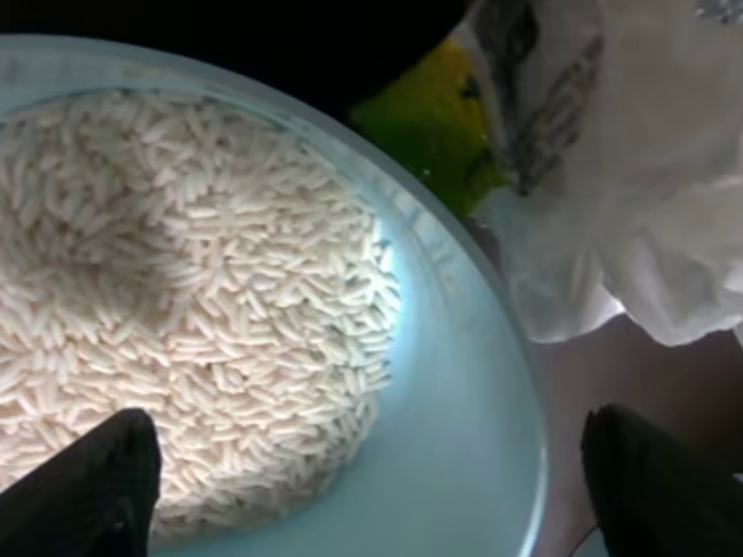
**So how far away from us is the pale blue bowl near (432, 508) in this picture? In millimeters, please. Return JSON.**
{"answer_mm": 109}

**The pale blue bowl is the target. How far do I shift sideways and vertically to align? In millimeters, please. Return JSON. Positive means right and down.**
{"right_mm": 11, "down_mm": 21}

